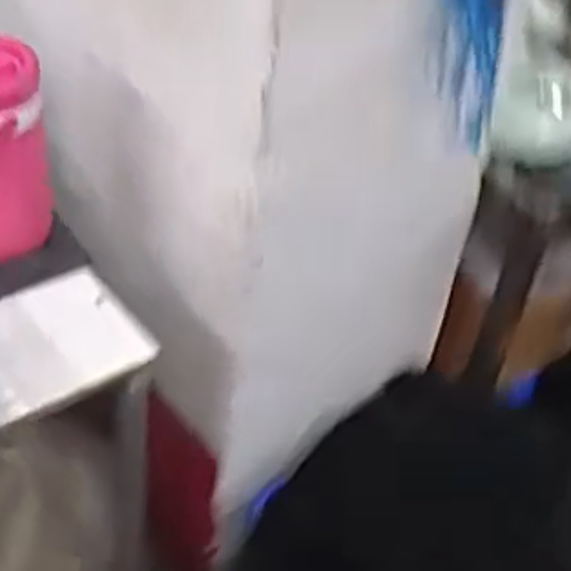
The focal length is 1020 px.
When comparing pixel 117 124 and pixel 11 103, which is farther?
pixel 117 124

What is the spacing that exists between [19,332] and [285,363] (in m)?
0.410

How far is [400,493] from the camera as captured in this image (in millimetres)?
1733

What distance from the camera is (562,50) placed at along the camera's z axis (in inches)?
67.34

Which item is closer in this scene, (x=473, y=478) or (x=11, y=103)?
(x=11, y=103)

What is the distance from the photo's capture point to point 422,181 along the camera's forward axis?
134.4 cm

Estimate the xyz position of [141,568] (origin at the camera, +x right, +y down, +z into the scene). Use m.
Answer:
(-0.226, 0.443, 1.594)

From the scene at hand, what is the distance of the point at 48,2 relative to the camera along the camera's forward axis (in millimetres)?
1358

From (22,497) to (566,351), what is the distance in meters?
1.138

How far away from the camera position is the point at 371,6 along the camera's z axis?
1.086 meters

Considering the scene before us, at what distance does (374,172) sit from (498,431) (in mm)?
739

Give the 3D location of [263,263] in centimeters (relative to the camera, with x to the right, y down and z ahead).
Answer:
(-2.9, -2.8, 131.7)

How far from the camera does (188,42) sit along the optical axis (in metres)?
1.168

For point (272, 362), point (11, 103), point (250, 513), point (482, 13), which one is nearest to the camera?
point (11, 103)

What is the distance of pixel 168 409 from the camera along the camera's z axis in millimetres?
1520

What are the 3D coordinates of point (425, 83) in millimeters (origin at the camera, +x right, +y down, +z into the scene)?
(169, -246, 1252)

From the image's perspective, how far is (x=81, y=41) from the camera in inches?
52.77

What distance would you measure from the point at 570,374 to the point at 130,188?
95.6 cm

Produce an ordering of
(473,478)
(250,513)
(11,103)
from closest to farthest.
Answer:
(11,103), (250,513), (473,478)

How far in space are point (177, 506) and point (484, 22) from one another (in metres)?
0.837

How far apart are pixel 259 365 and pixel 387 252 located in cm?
23.3

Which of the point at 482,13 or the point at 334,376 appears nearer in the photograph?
the point at 482,13

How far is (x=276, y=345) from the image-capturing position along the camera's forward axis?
138.4 centimetres
